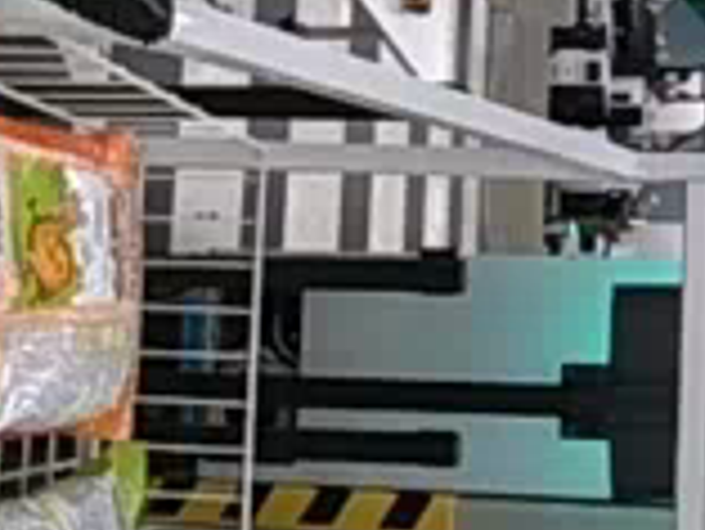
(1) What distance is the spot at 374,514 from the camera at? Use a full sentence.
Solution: The camera is separated from the spot at 374,514 by 7.2 feet.
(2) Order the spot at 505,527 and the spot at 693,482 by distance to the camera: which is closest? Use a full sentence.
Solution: Comparing the spot at 505,527 with the spot at 693,482, the nearer to the camera is the spot at 693,482.
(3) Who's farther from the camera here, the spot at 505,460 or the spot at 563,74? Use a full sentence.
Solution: Looking at the spot at 505,460 and the spot at 563,74, the one further back is the spot at 563,74.
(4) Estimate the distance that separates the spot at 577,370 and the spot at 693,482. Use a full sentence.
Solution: The segment joining the spot at 577,370 and the spot at 693,482 has a length of 3.0 feet.
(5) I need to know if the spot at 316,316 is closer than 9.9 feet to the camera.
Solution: yes
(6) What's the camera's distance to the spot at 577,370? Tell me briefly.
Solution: The spot at 577,370 sits 4.6 feet from the camera.
